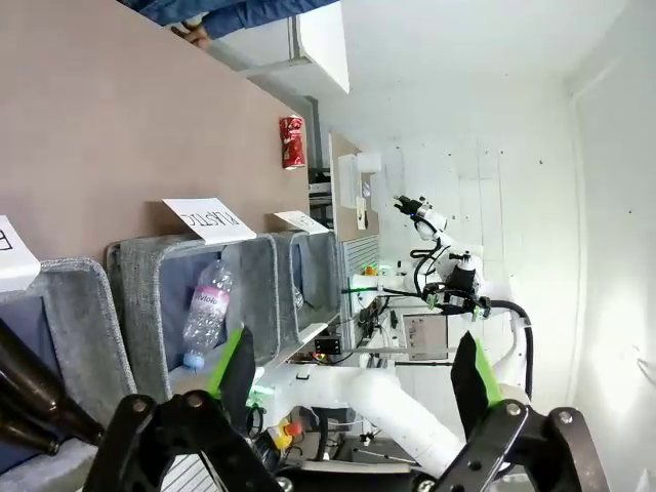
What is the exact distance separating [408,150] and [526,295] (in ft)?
4.308

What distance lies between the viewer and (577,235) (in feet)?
7.131

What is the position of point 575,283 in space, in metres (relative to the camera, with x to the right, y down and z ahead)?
(1.675, 0.129, 2.210)

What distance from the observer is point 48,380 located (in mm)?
255

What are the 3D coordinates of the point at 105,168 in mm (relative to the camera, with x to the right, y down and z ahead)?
(-262, -110, 356)

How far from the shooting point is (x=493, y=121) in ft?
7.467

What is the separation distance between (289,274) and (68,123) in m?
0.432

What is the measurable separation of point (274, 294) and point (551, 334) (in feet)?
7.906

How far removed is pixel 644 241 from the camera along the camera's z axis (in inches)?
57.45

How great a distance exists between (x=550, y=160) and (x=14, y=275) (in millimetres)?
2721

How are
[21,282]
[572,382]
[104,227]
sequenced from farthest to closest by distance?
[572,382]
[104,227]
[21,282]

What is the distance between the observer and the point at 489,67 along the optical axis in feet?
6.778

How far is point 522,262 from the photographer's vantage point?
232.2 cm

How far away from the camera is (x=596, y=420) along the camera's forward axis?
191.7 cm

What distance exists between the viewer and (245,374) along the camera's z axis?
13.3 cm

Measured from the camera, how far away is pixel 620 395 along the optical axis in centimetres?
165.0

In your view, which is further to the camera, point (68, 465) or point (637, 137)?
point (637, 137)

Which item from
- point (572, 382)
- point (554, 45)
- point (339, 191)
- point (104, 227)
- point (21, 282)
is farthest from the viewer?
point (572, 382)

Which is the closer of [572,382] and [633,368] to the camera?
[633,368]

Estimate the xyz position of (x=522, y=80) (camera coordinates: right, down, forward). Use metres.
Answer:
(1.325, -1.310, 2.172)

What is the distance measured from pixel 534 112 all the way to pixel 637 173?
0.949m

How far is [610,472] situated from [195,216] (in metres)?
2.636

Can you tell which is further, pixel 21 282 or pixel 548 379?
pixel 548 379
